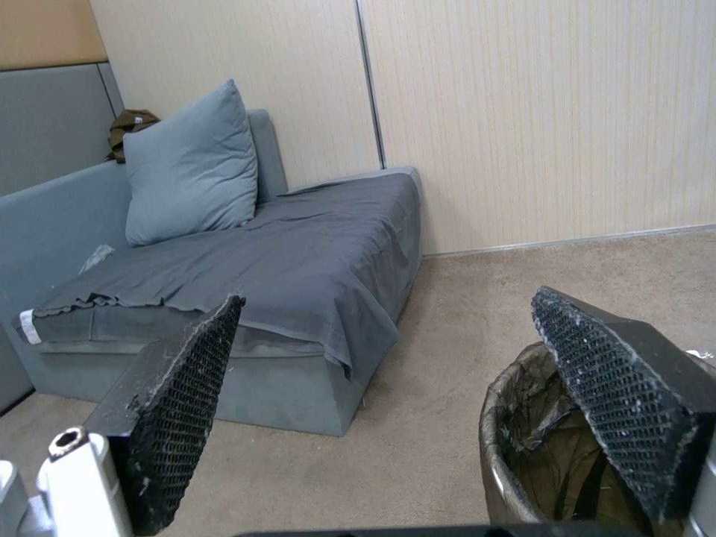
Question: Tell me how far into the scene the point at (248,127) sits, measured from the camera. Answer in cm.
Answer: Close to 139 centimeters.

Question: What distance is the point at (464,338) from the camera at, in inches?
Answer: Approximately 40 inches.

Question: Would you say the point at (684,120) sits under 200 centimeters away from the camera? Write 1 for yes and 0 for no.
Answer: 1

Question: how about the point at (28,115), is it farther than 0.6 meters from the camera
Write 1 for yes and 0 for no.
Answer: 1

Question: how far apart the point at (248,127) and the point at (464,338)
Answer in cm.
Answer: About 97 centimeters, straight-line.

